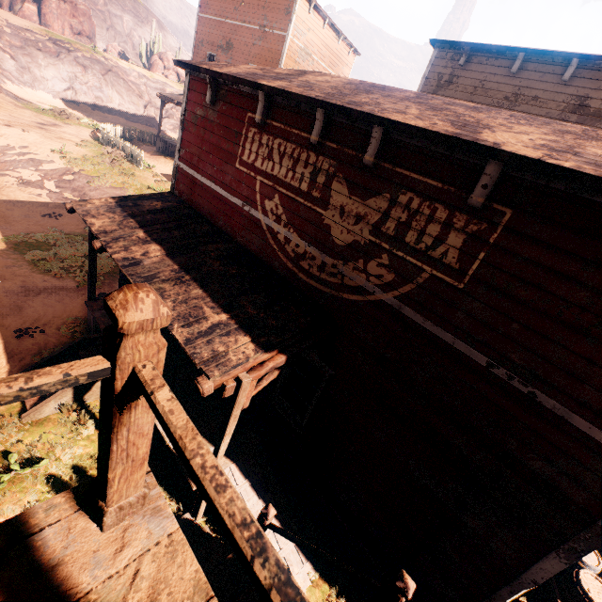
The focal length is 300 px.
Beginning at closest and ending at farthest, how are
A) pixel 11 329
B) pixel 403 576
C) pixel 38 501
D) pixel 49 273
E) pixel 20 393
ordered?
pixel 20 393 → pixel 403 576 → pixel 38 501 → pixel 11 329 → pixel 49 273

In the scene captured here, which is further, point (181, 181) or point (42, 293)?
point (42, 293)

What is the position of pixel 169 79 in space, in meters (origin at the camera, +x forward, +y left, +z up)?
(40.88, 17.82, 30.08)

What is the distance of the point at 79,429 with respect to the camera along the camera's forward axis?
6.22m

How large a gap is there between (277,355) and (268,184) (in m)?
3.29

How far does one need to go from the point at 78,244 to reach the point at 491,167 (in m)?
14.0

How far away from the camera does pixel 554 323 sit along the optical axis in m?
3.22

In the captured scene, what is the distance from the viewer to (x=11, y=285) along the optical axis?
29.9 feet

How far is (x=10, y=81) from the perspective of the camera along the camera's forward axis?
26.0 m

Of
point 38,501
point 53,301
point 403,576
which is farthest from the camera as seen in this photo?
point 53,301

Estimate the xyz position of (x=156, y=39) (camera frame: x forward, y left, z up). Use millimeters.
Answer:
(42938, 20597, 37369)

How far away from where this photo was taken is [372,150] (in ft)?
13.7

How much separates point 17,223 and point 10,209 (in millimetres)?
1360

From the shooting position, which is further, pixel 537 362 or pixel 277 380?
pixel 277 380

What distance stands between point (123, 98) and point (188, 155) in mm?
35748

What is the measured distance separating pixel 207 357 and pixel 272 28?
21.7 meters

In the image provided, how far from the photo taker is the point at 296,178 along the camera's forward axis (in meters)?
5.28

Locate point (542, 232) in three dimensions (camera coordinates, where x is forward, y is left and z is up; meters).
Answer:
(3.18, -2.55, 0.72)

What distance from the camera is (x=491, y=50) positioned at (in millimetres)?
9969

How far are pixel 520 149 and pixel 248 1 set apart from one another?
22.9 m

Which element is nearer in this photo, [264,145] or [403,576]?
[403,576]

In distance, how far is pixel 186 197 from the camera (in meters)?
7.75

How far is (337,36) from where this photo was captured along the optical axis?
66.9 feet
